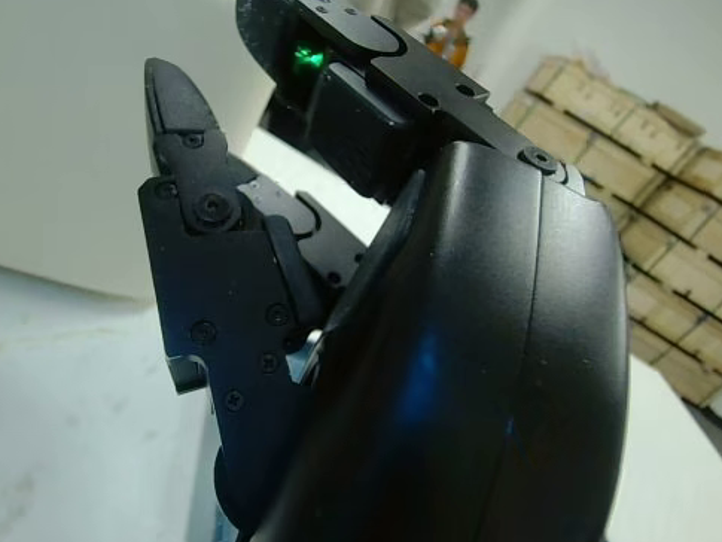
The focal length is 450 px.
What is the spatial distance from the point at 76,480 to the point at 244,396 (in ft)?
0.416

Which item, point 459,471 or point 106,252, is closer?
point 459,471

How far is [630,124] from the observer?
11.007 ft

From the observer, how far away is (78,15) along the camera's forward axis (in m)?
0.145

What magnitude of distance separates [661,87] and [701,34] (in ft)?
1.184

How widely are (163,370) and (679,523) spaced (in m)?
0.415

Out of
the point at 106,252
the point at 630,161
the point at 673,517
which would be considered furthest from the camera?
the point at 630,161

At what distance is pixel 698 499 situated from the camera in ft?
1.444

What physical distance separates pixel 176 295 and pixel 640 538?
1.295ft

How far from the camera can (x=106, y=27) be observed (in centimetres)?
14.9

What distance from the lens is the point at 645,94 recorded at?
3265mm

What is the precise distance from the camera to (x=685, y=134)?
324.4cm

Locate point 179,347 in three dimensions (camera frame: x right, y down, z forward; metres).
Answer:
(-0.029, 0.013, 0.070)

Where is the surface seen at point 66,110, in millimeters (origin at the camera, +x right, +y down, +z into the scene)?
(-117, -64, 162)

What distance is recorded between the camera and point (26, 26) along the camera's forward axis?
5.59 inches

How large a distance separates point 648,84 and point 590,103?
35.4 centimetres

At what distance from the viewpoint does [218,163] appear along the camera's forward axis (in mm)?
88

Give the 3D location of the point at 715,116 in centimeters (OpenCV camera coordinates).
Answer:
(231.8, -101.8, 314.2)

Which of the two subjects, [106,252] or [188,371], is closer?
[188,371]

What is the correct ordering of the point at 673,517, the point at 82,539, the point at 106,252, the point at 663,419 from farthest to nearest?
the point at 663,419, the point at 673,517, the point at 106,252, the point at 82,539

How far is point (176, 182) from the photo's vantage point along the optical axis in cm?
8.2

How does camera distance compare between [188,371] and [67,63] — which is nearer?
[188,371]

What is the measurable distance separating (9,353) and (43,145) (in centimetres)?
8.6
